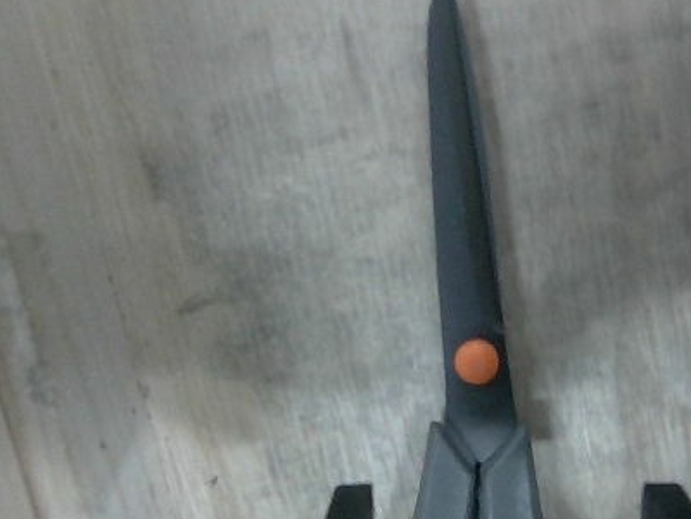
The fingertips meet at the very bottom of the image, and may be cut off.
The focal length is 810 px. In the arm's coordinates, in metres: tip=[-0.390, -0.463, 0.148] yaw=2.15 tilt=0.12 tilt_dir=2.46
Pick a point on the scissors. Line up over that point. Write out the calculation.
Scissors: pixel (472, 428)
Spot straight below the gripper: (494, 475)
Offset right in the picture ≈ -0.004 m
Offset up in the picture ≈ 0.010 m
Picture right, in the arm's axes = (cos(yaw), sin(yaw)) = (cos(2.15), sin(2.15)) = (-0.547, 0.837)
Picture up, in the arm's axes = (-sin(yaw), cos(yaw)) = (-0.837, -0.547)
Move = offset right * picture right + offset up * picture up = -0.004 * (-0.547, 0.837) + 0.010 * (-0.837, -0.547) = (-0.006, -0.009) m
New position = tip + move = (-0.390, -0.463) + (-0.006, -0.009) = (-0.396, -0.472) m
Length of the move = sqrt((-0.006)^2 + (-0.009)^2) = 0.011 m
Lined up already (within 0.02 m)? 0.011 < 0.02, so yes
